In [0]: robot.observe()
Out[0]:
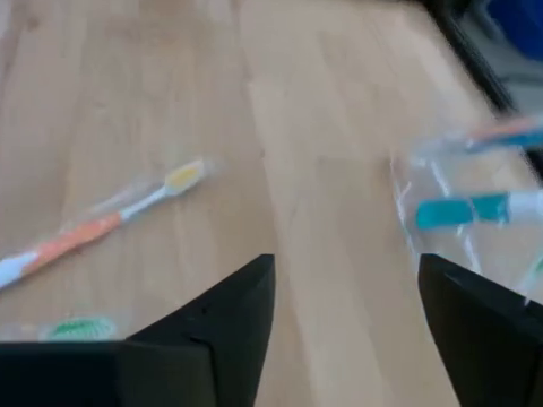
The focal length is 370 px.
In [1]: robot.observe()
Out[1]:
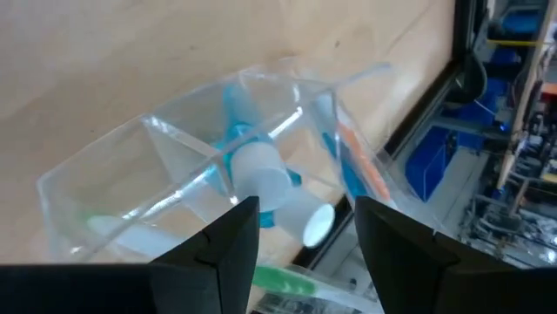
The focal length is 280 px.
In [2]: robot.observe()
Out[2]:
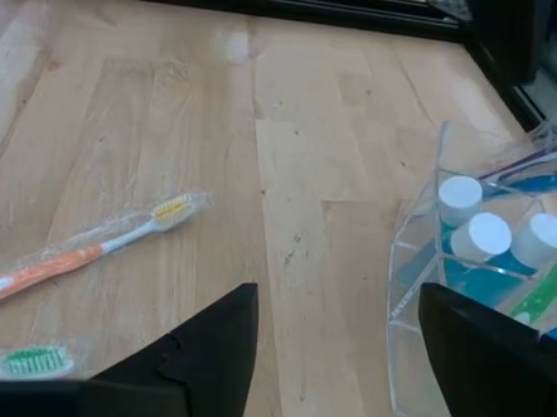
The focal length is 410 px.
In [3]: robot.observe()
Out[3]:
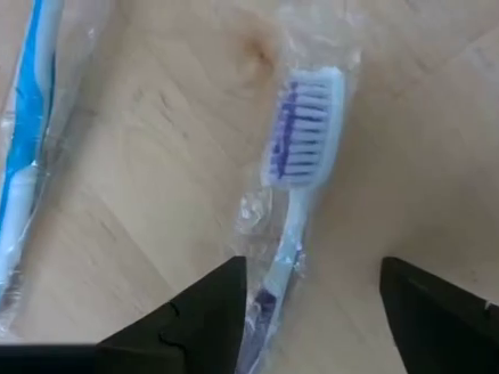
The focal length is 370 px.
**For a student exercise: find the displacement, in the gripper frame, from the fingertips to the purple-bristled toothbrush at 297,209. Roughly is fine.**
left 6 mm; up 23 mm; back 9 mm

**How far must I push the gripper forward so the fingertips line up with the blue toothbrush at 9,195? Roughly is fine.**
approx. 6 mm

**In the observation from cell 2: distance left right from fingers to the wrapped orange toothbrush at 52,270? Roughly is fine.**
left 157 mm

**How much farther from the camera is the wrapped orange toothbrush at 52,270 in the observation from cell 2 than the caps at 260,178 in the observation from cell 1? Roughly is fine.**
126 mm

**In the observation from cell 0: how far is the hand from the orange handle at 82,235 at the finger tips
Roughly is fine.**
approx. 193 mm

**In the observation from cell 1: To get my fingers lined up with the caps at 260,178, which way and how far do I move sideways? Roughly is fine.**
left 18 mm

